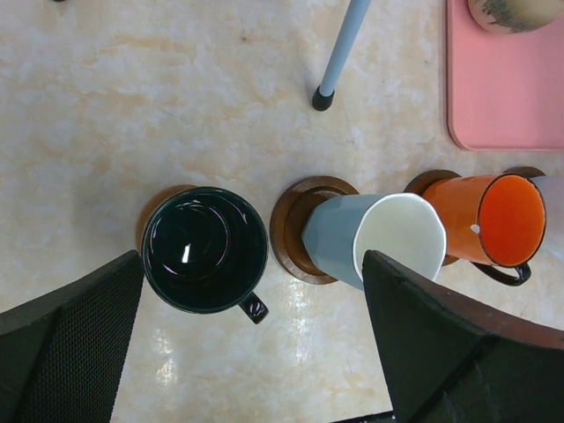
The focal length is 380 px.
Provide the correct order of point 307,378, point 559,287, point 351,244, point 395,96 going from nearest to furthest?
1. point 351,244
2. point 307,378
3. point 395,96
4. point 559,287

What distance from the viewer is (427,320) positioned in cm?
9.7

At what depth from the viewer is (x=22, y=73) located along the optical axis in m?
0.29

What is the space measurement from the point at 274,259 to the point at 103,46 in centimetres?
24.6

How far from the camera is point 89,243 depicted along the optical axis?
31.2 centimetres

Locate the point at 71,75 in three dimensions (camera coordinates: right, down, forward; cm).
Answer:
(-17.5, -11.3, 30.2)

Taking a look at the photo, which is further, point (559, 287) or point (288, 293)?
point (559, 287)

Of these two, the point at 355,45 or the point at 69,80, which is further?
the point at 355,45

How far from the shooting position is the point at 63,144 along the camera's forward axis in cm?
30.1

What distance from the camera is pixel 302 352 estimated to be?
395 mm

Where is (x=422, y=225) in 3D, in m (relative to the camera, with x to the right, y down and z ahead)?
(0.109, 0.011, 0.306)

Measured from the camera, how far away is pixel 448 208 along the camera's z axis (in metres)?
0.39

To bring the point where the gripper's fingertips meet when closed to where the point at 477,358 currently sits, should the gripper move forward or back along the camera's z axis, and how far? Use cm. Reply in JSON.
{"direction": "back", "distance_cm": 7.1}

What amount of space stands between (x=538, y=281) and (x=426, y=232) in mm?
324

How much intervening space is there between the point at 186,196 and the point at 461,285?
1.210ft

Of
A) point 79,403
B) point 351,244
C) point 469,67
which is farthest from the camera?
point 469,67

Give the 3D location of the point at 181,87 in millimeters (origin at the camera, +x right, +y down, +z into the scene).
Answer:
(-92, -112, 337)

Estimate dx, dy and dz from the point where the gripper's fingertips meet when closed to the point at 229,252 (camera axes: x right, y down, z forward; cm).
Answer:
(-3.6, 1.7, 18.9)

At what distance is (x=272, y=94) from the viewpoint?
1.217ft

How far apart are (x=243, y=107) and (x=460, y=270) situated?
0.32m

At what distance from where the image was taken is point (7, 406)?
0.208ft

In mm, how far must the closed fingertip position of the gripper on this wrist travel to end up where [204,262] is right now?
199

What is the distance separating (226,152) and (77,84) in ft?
0.45

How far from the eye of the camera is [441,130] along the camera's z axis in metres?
0.45

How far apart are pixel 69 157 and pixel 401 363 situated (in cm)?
29.8

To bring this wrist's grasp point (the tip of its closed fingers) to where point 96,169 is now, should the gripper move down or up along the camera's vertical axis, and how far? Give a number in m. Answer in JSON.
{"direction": "up", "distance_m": 0.055}
